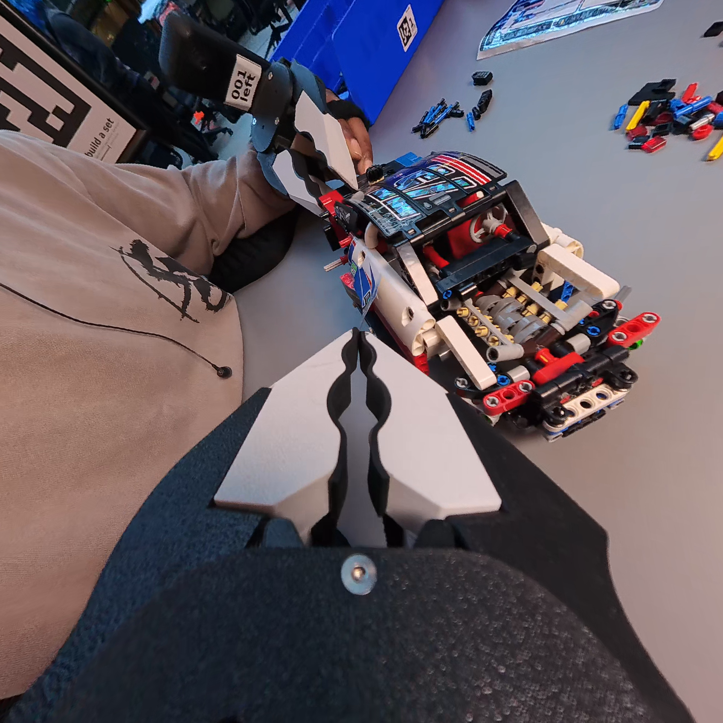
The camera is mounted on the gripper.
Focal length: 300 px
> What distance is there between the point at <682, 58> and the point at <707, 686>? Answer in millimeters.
351
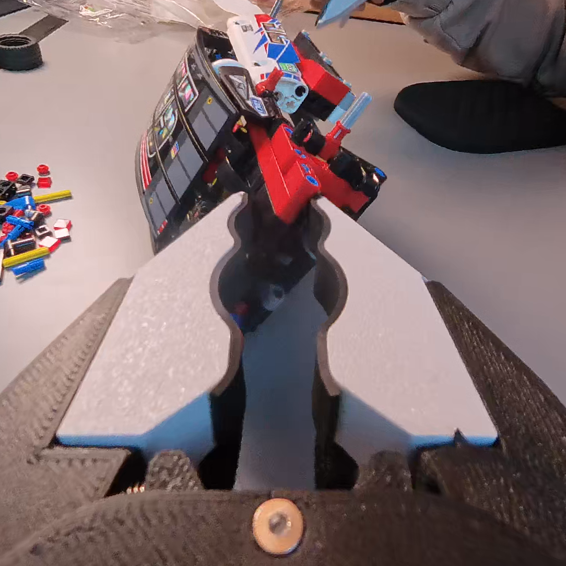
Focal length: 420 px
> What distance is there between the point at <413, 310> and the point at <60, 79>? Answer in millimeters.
449
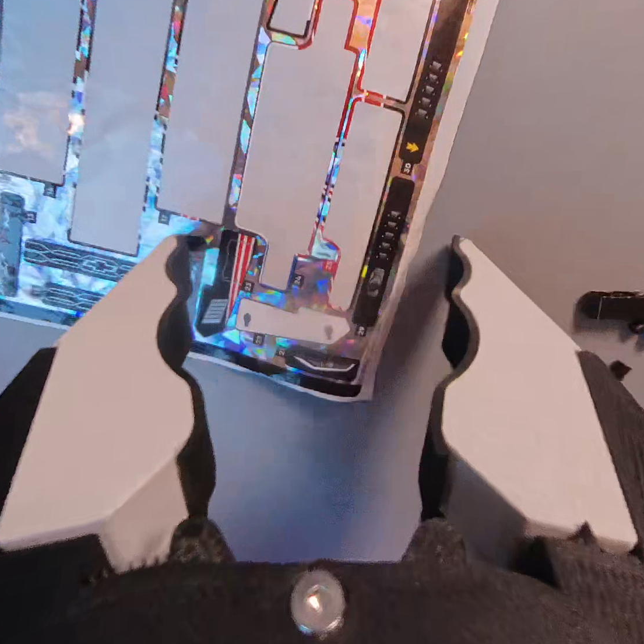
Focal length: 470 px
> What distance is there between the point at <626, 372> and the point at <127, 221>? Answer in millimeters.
175
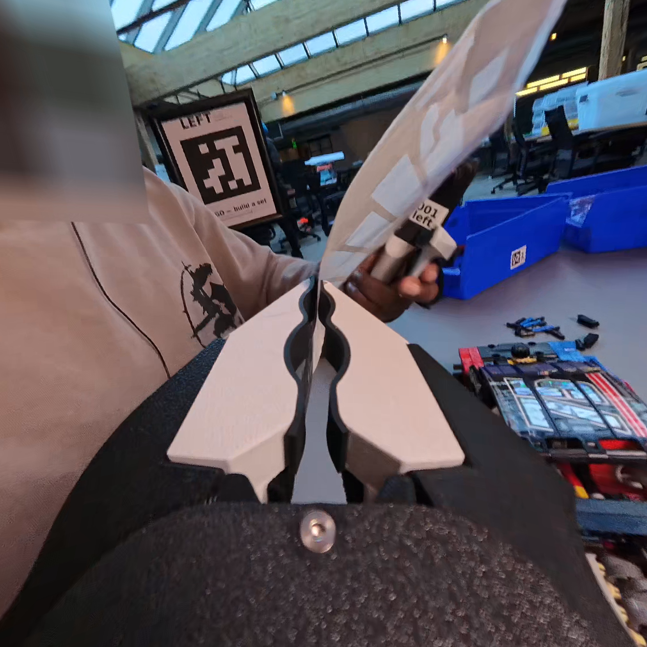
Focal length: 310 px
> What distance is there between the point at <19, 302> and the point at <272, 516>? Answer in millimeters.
254
